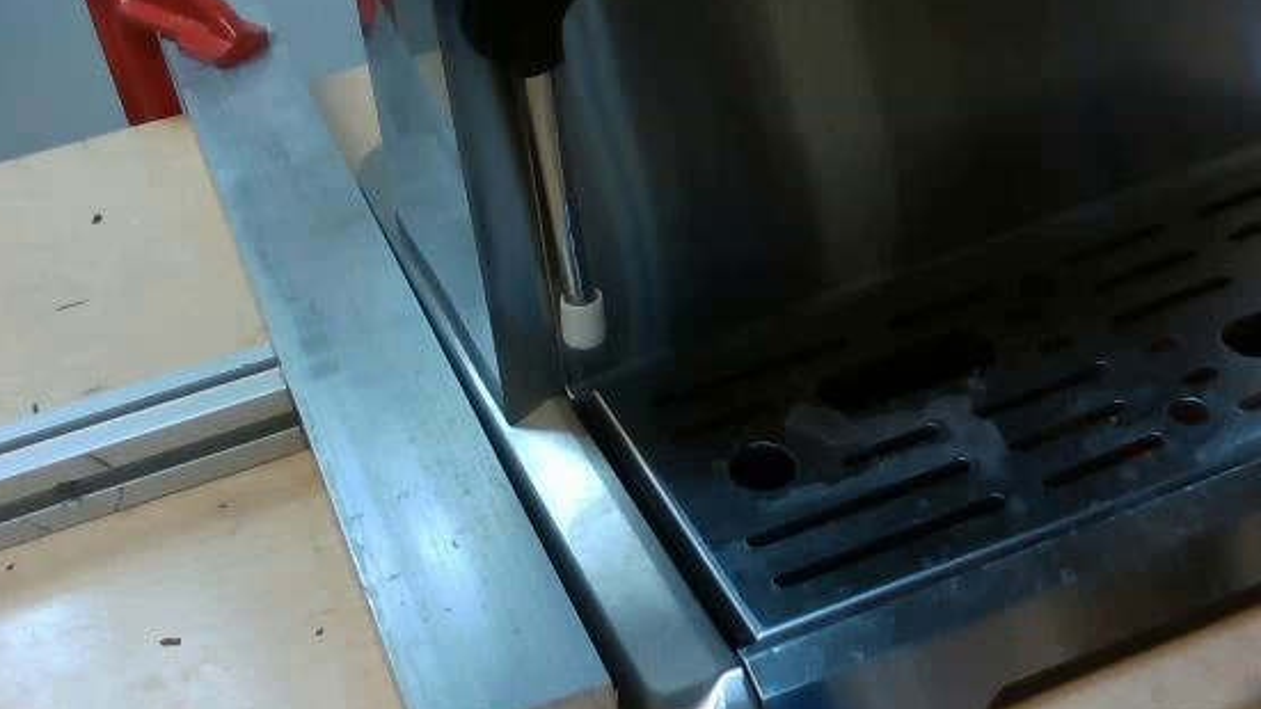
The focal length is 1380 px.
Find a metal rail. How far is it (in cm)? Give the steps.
Location: (26, 463)
Endpoints: (17, 424), (52, 531)
Apparent span = √((52 − 17)² + (531 − 424)²) = 113 px
True span ≈ 3.9 cm
Depth = focal length × true span ÷ apparent span = 1380 × 3.9 ÷ 113 = 47.6 cm
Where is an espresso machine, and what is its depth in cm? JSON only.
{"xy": [870, 200], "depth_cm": 41.3}
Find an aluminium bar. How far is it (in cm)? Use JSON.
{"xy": [378, 433], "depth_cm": 42.3}
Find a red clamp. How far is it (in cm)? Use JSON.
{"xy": [165, 5], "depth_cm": 62.6}
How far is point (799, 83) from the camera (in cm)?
37.9
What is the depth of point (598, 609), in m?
0.363
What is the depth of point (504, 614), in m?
0.366
